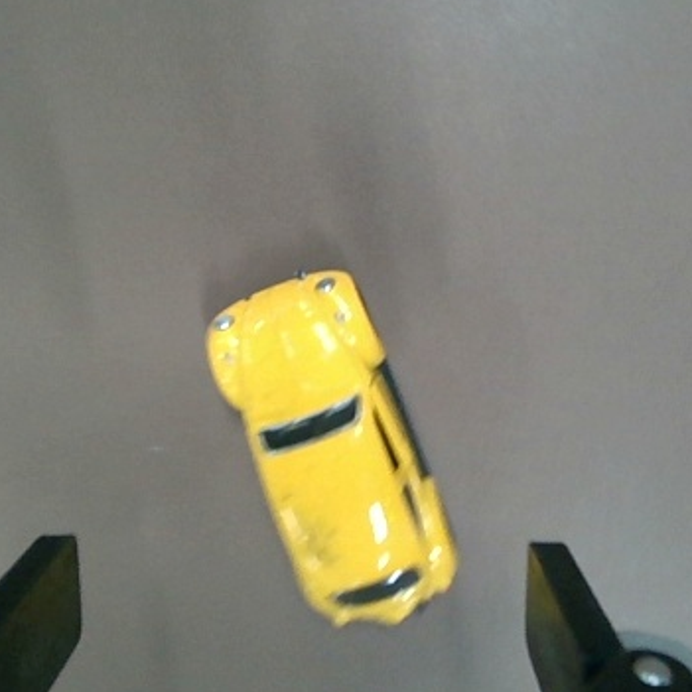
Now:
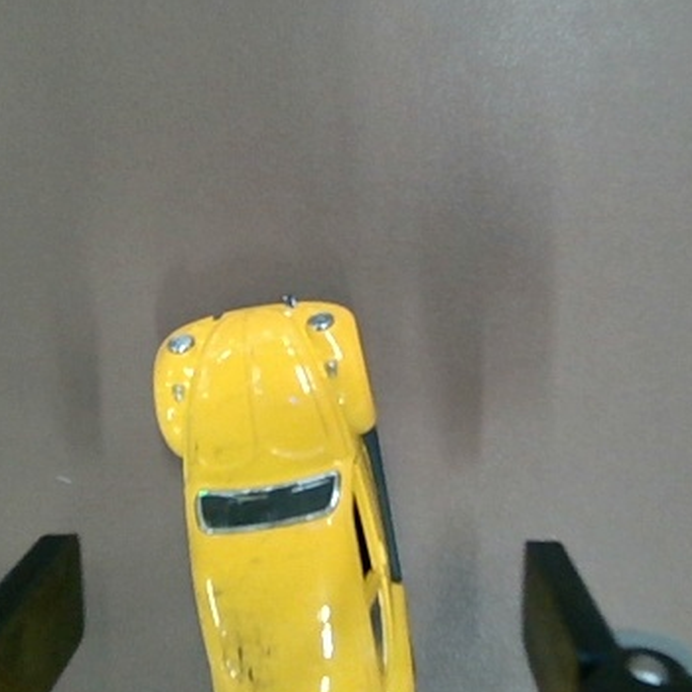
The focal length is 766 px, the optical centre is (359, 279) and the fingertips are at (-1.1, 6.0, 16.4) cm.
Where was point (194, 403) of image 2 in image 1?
[242, 365]
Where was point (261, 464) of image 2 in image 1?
[300, 399]
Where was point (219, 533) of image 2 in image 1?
[279, 453]
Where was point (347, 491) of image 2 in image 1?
[368, 408]
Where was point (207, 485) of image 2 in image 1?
[264, 423]
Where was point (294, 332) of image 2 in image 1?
[307, 297]
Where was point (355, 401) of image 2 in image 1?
[363, 340]
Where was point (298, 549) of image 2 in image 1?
[339, 454]
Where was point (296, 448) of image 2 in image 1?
[324, 383]
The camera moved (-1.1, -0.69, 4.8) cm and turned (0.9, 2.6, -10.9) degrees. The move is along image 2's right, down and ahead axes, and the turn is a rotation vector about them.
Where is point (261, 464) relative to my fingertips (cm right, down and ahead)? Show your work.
Same point in image 1: (300, 399)
Lens distortion: small
Without the rotation = (300, 399) rotated by (-0.9, -2.6, 10.9) degrees = (242, 395)
Shift in y = 395 - 464 = -69 px
Pixels from centre = 395 - 279 = 116 px
Depth = (focal length × move down - pixels from centre × move ahead) / shift = (766 × (-0.69) - 116 × 4.8) / (-69) = (-528.54 - 556.8) / (-69) = -1085.34 / (-69) = 15.7 cm
Right of the camera = (x - centre x) × depth / focal length = (261 - 359) × 15.7 / 766 = -2.0 cm
Down from the camera = (y - centre y) × depth / focal length = (464 - 279) × 15.7 / 766 = 3.8 cm
From the fingertips = (right, down, depth) - fingertips = (-2.0, 3.8, 15.7) - (-1.1, 6.0, 16.4) = (-0.9, -2.2, -0.7) cm
Would the fingertips close on that exact spot? no
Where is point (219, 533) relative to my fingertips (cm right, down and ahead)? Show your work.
Same point in image 1: (279, 453)
Lens distortion: small
Without the rotation = (279, 453) rotated by (-0.9, -2.6, 10.9) degrees = (211, 445)
Shift in y = 445 - 533 = -88 px
Pixels from centre = 445 - 279 = 166 px
Depth = (focal length × move down - pixels from centre × move ahead) / shift = (766 × (-0.69) - 166 × 4.8) / (-88) = (-528.54 - 796.8) / (-88) = -1325.34 / (-88) = 15.1 cm
Right of the camera = (x - centre x) × depth / focal length = (219 - 359) × 15.1 / 766 = -2.8 cm
Down from the camera = (y - centre y) × depth / focal length = (533 - 279) × 15.1 / 766 = 5.0 cm
From the fingertips = (right, down, depth) - fingertips = (-2.8, 5.0, 15.1) - (-1.1, 6.0, 16.4) = (-1.7, -1.0, -1.3) cm
Would the fingertips close on that exact spot? maybe
